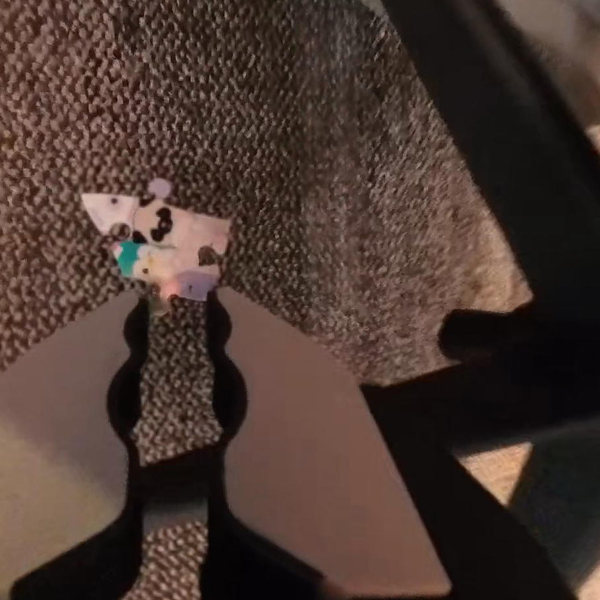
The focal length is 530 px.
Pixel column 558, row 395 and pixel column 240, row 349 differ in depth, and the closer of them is pixel column 240, row 349.
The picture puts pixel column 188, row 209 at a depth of 13.7 inches.
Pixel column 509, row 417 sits 11.5 inches from the camera.
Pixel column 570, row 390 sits 12.0 inches from the camera.
